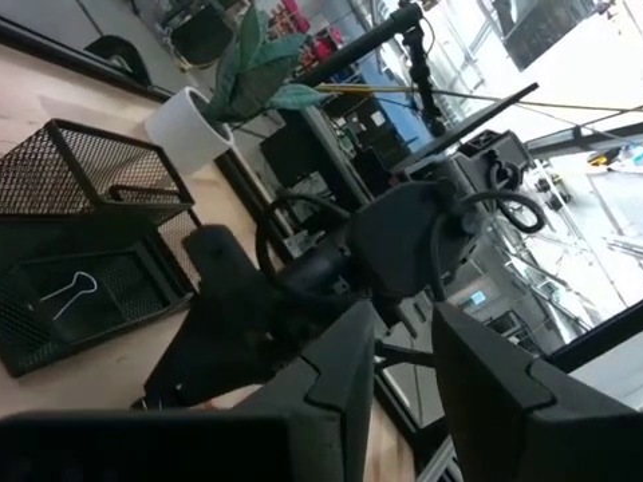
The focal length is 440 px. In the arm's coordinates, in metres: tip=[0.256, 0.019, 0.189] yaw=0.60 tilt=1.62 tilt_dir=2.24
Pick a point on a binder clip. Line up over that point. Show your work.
Binder clip: pixel (67, 291)
Going straight down, the gripper lands: below the picture
Offset right in the picture ~ -0.069 m
Offset up in the picture ~ 0.167 m
Picture right, in the arm's axes = (cos(yaw), sin(yaw)) = (cos(0.60), sin(0.60)) = (0.825, 0.565)
Picture up, in the arm's axes = (-sin(yaw), cos(yaw)) = (-0.565, 0.825)
Move = offset right * picture right + offset up * picture up = -0.069 * (0.825, 0.565) + 0.167 * (-0.565, 0.825) = (-0.151, 0.099) m
New position = tip + move = (0.256, 0.019) + (-0.151, 0.099) = (0.105, 0.118) m
Distance to move = sqrt((-0.151)**2 + 0.099**2) = 0.181 m
Lined up already (within 0.02 m)? 0.181 >= 0.02, so no
